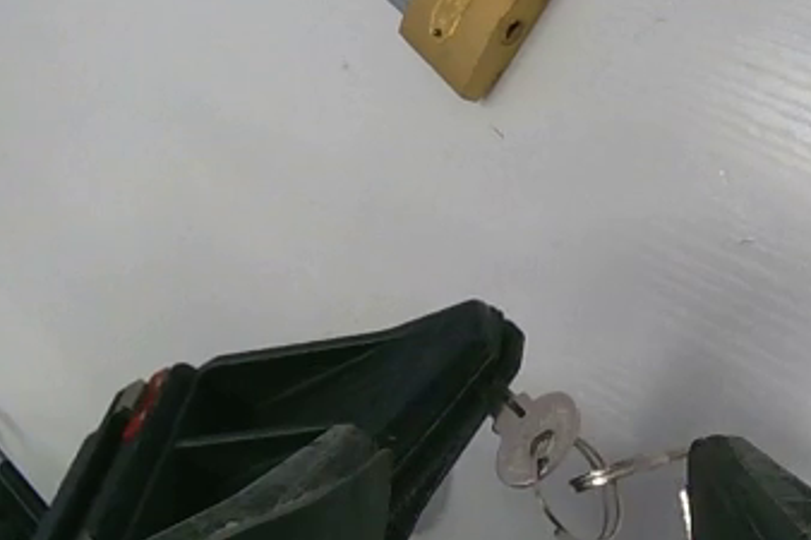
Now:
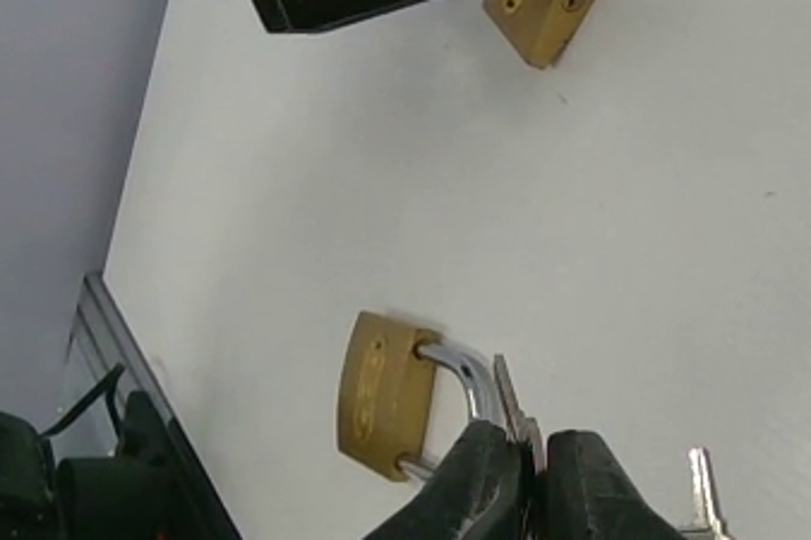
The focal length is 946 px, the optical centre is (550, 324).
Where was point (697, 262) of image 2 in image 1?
[670, 306]
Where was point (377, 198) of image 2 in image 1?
[271, 226]
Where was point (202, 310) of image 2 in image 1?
[37, 343]
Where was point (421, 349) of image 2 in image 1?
hidden
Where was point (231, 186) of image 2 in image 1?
[64, 203]
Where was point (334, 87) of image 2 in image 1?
[200, 101]
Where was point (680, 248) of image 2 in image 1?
[650, 291]
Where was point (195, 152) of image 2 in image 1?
[6, 162]
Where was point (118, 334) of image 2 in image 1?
out of view
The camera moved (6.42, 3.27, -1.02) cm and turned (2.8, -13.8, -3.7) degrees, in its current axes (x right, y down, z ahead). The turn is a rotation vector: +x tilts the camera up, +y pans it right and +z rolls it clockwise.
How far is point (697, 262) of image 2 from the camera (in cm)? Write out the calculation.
Same point in image 1: (670, 306)
Lens distortion: small
Corrected for the turn = (670, 306) rotated by (-2.8, 13.8, 3.7) degrees = (913, 369)
Disparity in x = 913 − 697 = 216 px
Pixels from centre = 913 − 550 = 363 px
Depth = (focal length × move right − pixels from centre × move ahead) / disparity = (946 × 6.42 − 363 × (-1.02)) / 216 = (6073.32 − (-370.26)) / 216 = 6443.58 / 216 = 29.8 cm
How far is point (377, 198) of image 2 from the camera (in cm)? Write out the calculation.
Same point in image 1: (271, 226)
Lens distortion: small
Corrected for the turn = (271, 226) rotated by (-2.8, 13.8, 3.7) degrees = (512, 266)
Disparity in x = 512 − 377 = 135 px
Pixels from centre = 512 − 550 = -38 px
Depth = (focal length × move right − pixels from centre × move ahead) / disparity = (946 × 6.42 − (-38) × (-1.02)) / 135 = (6073.32 − 38.76) / 135 = 6034.56 / 135 = 44.7 cm
